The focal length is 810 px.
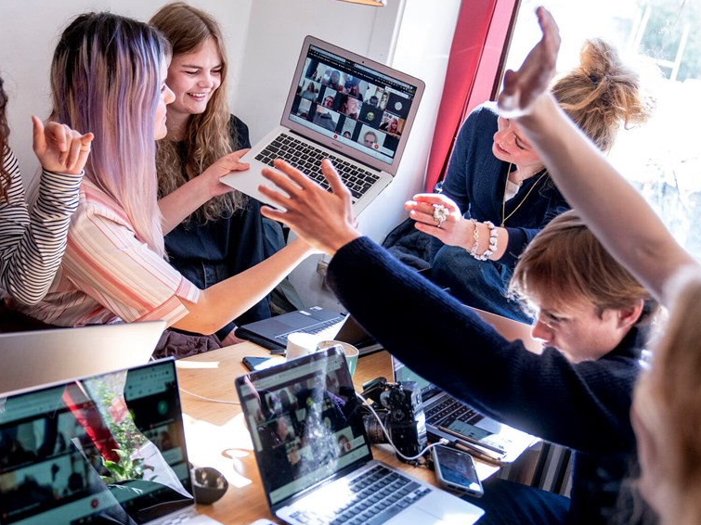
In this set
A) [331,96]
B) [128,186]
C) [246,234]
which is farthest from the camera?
[246,234]

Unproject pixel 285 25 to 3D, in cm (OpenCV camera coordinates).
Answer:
(-28, -101, 343)

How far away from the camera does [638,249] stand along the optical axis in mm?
1249

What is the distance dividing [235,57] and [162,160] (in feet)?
3.55

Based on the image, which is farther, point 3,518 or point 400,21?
point 400,21

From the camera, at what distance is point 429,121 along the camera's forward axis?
141 inches

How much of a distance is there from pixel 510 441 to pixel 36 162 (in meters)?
1.93

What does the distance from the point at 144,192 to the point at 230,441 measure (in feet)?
2.35

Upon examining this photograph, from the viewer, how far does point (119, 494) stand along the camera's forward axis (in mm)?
1203

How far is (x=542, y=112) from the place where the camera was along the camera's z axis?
1.23 metres

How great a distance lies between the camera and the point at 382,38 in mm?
3254

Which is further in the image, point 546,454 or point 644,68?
point 644,68

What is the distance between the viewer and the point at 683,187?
319cm

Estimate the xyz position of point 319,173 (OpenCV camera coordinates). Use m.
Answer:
(-0.08, -0.24, 2.23)

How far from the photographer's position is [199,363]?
6.22ft

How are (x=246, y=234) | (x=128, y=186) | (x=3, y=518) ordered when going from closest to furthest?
(x=3, y=518) < (x=128, y=186) < (x=246, y=234)

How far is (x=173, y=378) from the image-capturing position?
131 centimetres

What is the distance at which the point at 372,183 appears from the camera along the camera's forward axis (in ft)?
7.39

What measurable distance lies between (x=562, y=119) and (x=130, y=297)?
1.02m

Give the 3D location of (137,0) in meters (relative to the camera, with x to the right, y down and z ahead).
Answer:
(-0.77, -0.96, 2.92)

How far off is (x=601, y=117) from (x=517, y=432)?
1.02 m

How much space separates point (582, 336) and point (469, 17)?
2.22 metres

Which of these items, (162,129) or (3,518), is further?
(162,129)
